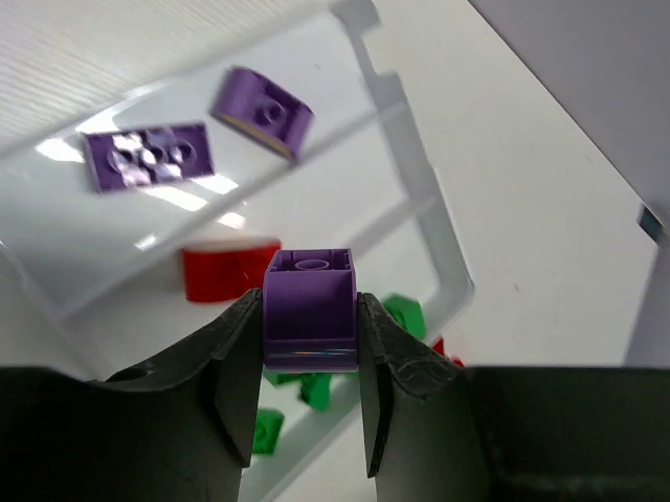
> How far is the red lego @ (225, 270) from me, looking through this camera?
23.8cm
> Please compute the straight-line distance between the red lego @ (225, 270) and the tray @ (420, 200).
18.3cm
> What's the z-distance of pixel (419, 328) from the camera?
34.5cm
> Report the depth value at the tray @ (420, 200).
34.6cm
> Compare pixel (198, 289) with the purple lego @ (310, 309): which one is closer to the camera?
the purple lego @ (310, 309)
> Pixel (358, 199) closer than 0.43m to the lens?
yes
